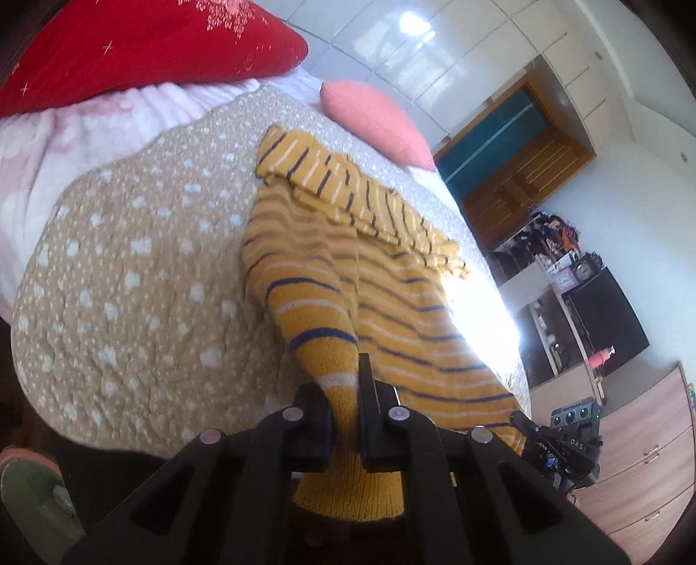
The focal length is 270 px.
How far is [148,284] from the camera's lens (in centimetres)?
15.8

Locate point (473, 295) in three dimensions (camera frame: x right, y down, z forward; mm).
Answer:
(291, 10, 559)

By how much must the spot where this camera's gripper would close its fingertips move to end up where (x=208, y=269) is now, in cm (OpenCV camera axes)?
(-10.9, -5.2, 6.1)

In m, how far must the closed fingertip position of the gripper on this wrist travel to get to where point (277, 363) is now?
0.09

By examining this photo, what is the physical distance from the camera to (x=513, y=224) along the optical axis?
2429mm

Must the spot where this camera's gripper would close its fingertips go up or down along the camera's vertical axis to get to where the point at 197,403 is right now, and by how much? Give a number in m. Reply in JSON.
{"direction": "down", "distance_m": 0.046}

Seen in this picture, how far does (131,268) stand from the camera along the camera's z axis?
15.1 centimetres

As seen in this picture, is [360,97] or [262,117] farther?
[360,97]

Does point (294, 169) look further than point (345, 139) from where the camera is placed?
No

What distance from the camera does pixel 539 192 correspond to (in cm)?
224.3

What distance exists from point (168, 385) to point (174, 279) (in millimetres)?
79

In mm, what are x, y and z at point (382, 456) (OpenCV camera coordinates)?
(10, 46, 64)

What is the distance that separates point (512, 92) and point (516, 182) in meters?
1.16

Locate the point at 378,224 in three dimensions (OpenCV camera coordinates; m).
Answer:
(0.046, -0.092, 0.360)

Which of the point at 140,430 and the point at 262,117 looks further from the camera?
the point at 262,117

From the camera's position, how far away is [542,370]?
134.6 centimetres

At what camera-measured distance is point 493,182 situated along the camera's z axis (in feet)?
9.71

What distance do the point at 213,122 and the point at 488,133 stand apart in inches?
141.02

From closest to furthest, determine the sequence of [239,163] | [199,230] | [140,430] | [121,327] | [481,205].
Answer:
[140,430], [121,327], [199,230], [239,163], [481,205]

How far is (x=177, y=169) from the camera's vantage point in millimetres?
224

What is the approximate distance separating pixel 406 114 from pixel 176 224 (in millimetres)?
837

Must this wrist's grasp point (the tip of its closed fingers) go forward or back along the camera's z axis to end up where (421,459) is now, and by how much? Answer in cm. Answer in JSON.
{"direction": "back", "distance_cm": 7.4}

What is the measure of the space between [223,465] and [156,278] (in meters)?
0.16

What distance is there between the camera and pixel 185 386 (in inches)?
6.26

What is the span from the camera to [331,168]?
0.38 meters

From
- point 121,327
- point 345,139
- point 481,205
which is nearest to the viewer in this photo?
point 121,327

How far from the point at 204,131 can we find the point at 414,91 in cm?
224.9
